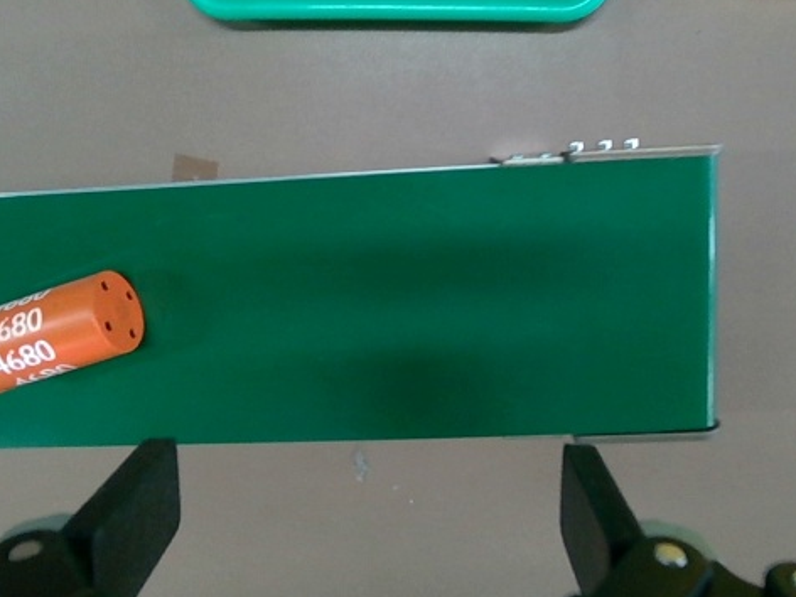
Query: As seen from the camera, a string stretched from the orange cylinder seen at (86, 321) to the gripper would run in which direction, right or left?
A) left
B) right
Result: B
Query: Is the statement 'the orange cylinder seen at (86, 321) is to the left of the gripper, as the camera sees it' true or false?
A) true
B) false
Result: A
